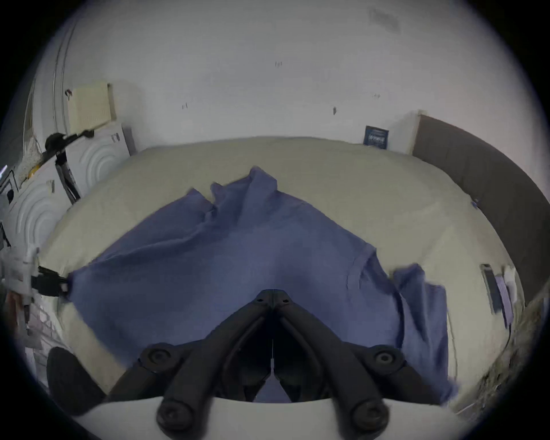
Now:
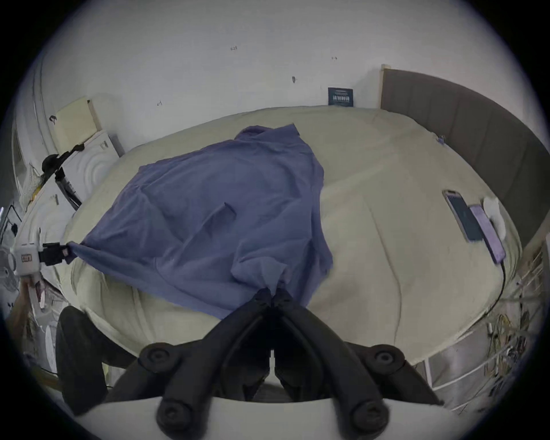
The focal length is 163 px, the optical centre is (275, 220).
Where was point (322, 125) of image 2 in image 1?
[377, 175]
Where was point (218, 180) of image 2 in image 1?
[296, 247]
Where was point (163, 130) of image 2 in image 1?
[183, 137]
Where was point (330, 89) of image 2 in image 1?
[367, 128]
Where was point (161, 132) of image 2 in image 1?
[179, 138]
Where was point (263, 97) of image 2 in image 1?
[300, 123]
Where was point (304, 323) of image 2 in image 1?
on the gripper
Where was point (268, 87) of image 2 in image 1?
[307, 114]
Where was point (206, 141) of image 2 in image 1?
[246, 167]
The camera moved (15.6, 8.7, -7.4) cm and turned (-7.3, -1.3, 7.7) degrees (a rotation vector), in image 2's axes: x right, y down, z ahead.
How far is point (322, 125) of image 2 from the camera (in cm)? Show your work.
Same point in image 1: (377, 175)
Lens distortion: too large to triangulate
Depth by eye ~ 50.1 cm
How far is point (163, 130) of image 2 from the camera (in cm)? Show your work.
Same point in image 1: (183, 137)
Lens distortion: too large to triangulate
Depth by eye ~ 96.2 cm
